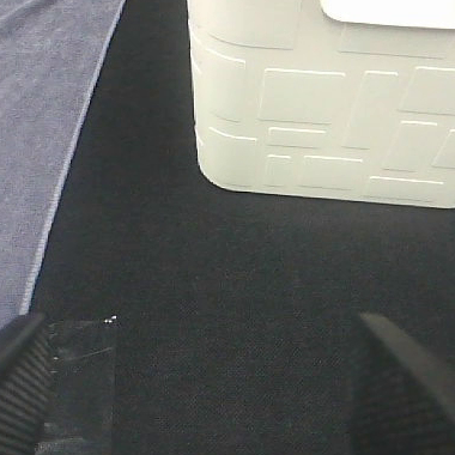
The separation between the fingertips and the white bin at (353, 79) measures 9.8 inches.
